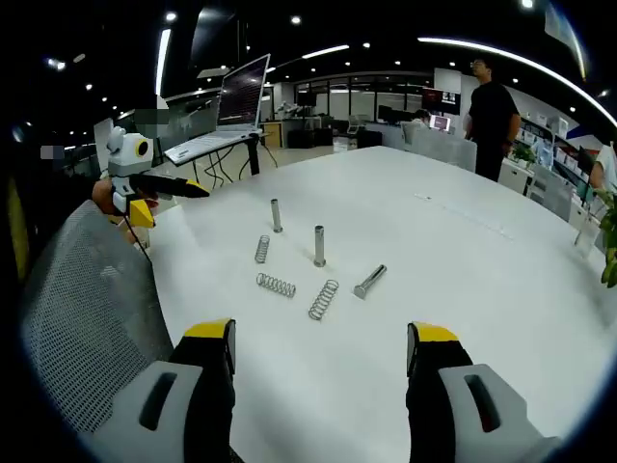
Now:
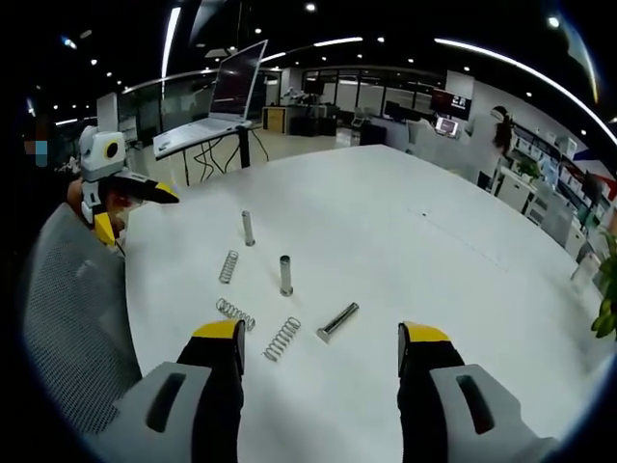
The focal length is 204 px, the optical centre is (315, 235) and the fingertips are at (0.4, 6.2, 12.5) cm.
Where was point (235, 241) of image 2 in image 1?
[264, 229]
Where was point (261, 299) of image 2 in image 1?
[298, 271]
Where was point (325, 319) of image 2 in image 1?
[360, 279]
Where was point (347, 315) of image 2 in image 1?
[379, 274]
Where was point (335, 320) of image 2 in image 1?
[369, 279]
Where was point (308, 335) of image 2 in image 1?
[346, 293]
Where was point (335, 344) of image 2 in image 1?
[370, 299]
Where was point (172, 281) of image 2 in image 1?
[207, 266]
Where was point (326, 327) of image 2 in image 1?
[362, 284]
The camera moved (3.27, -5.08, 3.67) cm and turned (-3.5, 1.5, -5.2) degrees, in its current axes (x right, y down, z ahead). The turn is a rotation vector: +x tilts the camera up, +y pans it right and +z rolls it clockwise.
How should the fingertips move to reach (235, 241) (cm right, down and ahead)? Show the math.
Match in image 1: (264, 229)
Lens distortion: small
Without the rotation = (264, 229) rotated by (3.5, -1.5, 5.2) degrees = (259, 212)
Parallax in y = 212 − 241 = -29 px
Pixels from centre = 212 − 235 = -23 px
Depth = (focal length × move down − pixels from centre × move ahead) ÷ parallax = (204 × (-5.08) − (-23) × 3.67) ÷ (-29) = (-1036.32 − (-84.41)) ÷ (-29) = -951.91 ÷ (-29) = 32.8 cm
Right of the camera ≈ -13.6 cm
Down from the camera ≈ 1.1 cm
Offset = (right, down, depth) − fingertips = (-13.6, 1.1, 32.8) − (0.4, 6.2, 12.5) = (-14.0, -5.1, 20.3) cm
Between the fingers? no
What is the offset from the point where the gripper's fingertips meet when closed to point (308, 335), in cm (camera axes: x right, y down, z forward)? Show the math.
Match in image 1: (346, 293)
Lens distortion: too large to triangulate
Estimated depth ≈ 20.6 cm
Right of the camera ≈ -0.8 cm
Down from the camera ≈ 11.0 cm
Offset = (right, down, depth) − fingertips = (-0.8, 11.0, 20.6) − (0.4, 6.2, 12.5) = (-1.2, 4.8, 8.1) cm
Between the fingers? no
